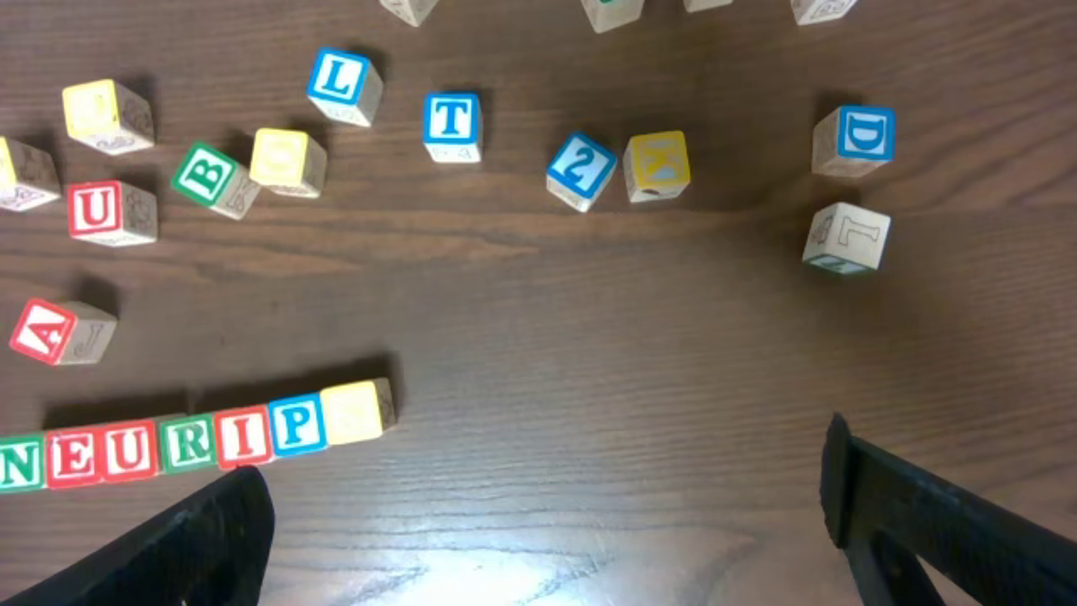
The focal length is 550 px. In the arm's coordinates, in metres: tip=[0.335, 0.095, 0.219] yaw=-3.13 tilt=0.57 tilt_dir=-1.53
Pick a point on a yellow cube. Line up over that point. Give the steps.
Yellow cube: at (357, 403)
Spot straight below the gripper: (542, 414)
Error right in the picture ~ -0.100 m
Error up in the picture ~ 0.007 m
Picture right, in the arm's axes = (cos(yaw), sin(yaw)) = (cos(-3.13), sin(-3.13)) = (-1.000, -0.012)
Picture up, in the arm's axes = (-sin(yaw), cos(yaw)) = (0.012, -1.000)
Move = error right * picture right + error up * picture up = -0.100 * (-1.000, -0.012) + 0.007 * (0.012, -1.000) = (0.100, -0.006) m
Goal = tip + move = (0.335, 0.095) + (0.100, -0.006) = (0.435, 0.089) m
Length of the move = sqrt(0.100**2 + (-0.006)**2) = 0.100 m
Lined up already (within 0.02 m)? 0.100 >= 0.02, so no
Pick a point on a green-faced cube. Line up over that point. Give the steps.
Green-faced cube: at (211, 179)
Spot straight below the gripper: (542, 414)
Error right in the picture ~ -0.187 m
Error up in the picture ~ 0.130 m
Picture right, in the arm's axes = (cos(yaw), sin(yaw)) = (cos(-3.13), sin(-3.13)) = (-1.000, -0.012)
Picture up, in the arm's axes = (-sin(yaw), cos(yaw)) = (0.012, -1.000)
Move = error right * picture right + error up * picture up = -0.187 * (-1.000, -0.012) + 0.130 * (0.012, -1.000) = (0.189, -0.128) m
Goal = tip + move = (0.335, 0.095) + (0.189, -0.128) = (0.524, -0.033) m
Length of the move = sqrt(0.189**2 + (-0.128)**2) = 0.228 m
Lined up already (within 0.02 m)? 0.228 >= 0.02, so no
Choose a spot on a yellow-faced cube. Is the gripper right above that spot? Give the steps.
Yellow-faced cube: at (657, 154)
Spot straight below the gripper: (542, 414)
Error right in the picture ~ 0.064 m
Error up in the picture ~ 0.143 m
Picture right, in the arm's axes = (cos(yaw), sin(yaw)) = (cos(-3.13), sin(-3.13)) = (-1.000, -0.012)
Picture up, in the arm's axes = (-sin(yaw), cos(yaw)) = (0.012, -1.000)
Move = error right * picture right + error up * picture up = 0.064 * (-1.000, -0.012) + 0.143 * (0.012, -1.000) = (-0.062, -0.144) m
Goal = tip + move = (0.335, 0.095) + (-0.062, -0.144) = (0.273, -0.049) m
Length of the move = sqrt((-0.062)**2 + (-0.144)**2) = 0.157 m
Lined up (within 0.02 m)? 0.157 >= 0.02, so no
